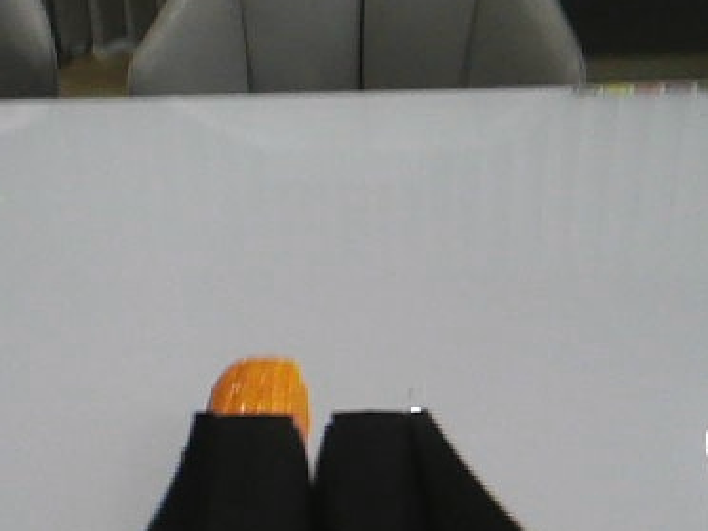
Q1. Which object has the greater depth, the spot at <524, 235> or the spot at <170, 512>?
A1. spot at <524, 235>

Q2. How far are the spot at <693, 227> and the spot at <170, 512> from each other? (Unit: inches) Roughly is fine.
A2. 23

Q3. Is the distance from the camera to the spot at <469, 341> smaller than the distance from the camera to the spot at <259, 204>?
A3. Yep

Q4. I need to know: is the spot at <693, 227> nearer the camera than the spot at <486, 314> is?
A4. Nope

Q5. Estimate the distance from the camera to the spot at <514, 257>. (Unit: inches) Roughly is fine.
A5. 23

